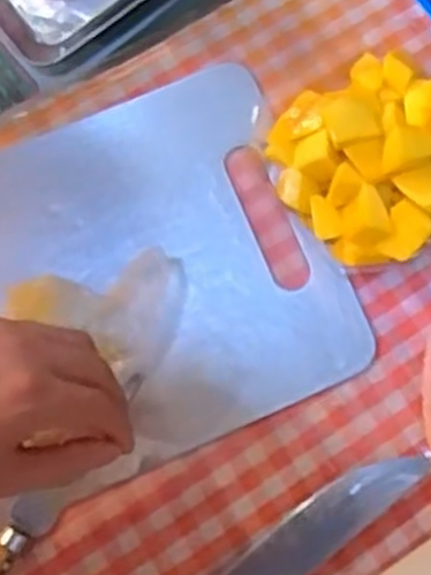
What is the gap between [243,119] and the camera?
2.041 ft

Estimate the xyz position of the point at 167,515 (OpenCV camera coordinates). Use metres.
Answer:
(-0.027, 0.134, 0.572)

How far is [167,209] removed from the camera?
61.9cm

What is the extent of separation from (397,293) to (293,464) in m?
0.125

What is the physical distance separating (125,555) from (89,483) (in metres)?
0.047

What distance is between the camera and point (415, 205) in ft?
1.811

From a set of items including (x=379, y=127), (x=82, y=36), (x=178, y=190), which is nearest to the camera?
(x=379, y=127)

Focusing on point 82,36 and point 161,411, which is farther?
point 82,36

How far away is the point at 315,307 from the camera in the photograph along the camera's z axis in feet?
1.937

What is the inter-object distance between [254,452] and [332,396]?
0.058m

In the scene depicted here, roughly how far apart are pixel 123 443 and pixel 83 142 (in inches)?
9.10

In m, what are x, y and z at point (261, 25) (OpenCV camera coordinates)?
(0.032, -0.190, 0.642)

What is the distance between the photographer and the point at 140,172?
0.626m

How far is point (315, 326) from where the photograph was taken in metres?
0.588

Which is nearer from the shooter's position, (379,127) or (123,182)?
(379,127)

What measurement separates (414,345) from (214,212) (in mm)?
158

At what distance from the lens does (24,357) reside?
457 millimetres

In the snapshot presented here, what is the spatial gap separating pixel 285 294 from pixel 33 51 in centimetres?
29.1

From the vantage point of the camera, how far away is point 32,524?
0.570 meters

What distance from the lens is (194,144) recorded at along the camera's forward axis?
0.625 meters

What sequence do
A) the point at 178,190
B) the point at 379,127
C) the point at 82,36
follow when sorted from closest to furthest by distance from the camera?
the point at 379,127 < the point at 178,190 < the point at 82,36

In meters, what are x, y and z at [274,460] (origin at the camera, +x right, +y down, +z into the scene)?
(0.037, 0.103, 0.570)
